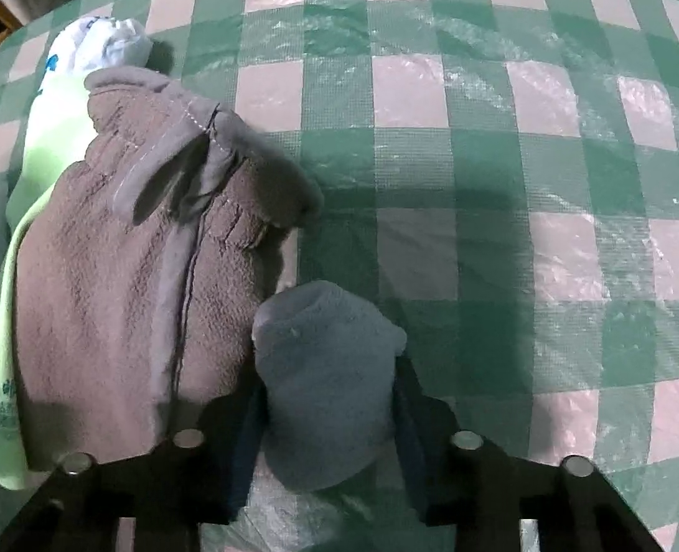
Query: Which is farther out, the green-and-white checked tablecloth at x=562, y=149 or the blue-grey sock at x=326, y=386?
Result: green-and-white checked tablecloth
Query: camera to the brown-grey fleece glove at x=113, y=291 distance pls
Report lengths in millimeters. Just the number.
Result: 97
Query: Estimate how far from the lens the spot at pixel x=267, y=519 is. Report lengths in millimeters. Just the number.
Result: 121
Query: How much distance separates the camera from the spot at pixel x=155, y=175 in millimeters? Just the number.
Result: 71
Query: Find the depth of the spot at pixel x=108, y=140. Report lengths in millimeters. Just the number.
Result: 94
